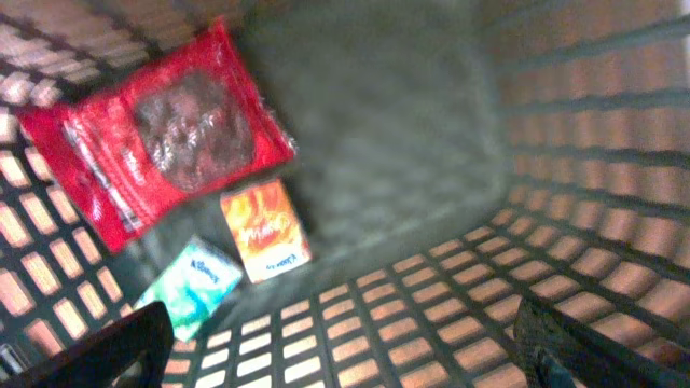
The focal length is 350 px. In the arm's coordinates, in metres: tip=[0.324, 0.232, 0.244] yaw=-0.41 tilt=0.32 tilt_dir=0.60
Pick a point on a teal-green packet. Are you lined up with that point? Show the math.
Teal-green packet: pixel (192, 286)
Where the gripper would land: (300, 186)
Error right in the image ≈ -0.090 m
Error up in the image ≈ -0.077 m
Image right, in the arm's axes = (cos(yaw), sin(yaw)) = (cos(-0.41), sin(-0.41)) = (0.917, -0.399)
Image up, in the arm's axes = (-sin(yaw), cos(yaw)) = (0.399, 0.917)
Move = error right * image right + error up * image up = -0.090 * (0.917, -0.399) + (-0.077) * (0.399, 0.917) = (-0.113, -0.035) m
Goal = tip + move = (0.324, 0.232) + (-0.113, -0.035) = (0.211, 0.197) m
Distance to move = sqrt((-0.113)^2 + (-0.035)^2) = 0.118 m
Lined up (within 0.02 m)? 0.118 >= 0.02, so no
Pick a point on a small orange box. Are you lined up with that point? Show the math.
Small orange box: pixel (262, 220)
Where the gripper would land: (300, 186)
Error right in the image ≈ -0.032 m
Error up in the image ≈ -0.024 m
Image right, in the arm's axes = (cos(yaw), sin(yaw)) = (cos(-0.41), sin(-0.41)) = (0.917, -0.399)
Image up, in the arm's axes = (-sin(yaw), cos(yaw)) = (0.399, 0.917)
Move = error right * image right + error up * image up = -0.032 * (0.917, -0.399) + (-0.024) * (0.399, 0.917) = (-0.039, -0.009) m
Goal = tip + move = (0.324, 0.232) + (-0.039, -0.009) = (0.285, 0.223) m
Distance to move = sqrt((-0.039)^2 + (-0.009)^2) = 0.040 m
Lined up (within 0.02 m)? 0.040 >= 0.02, so no
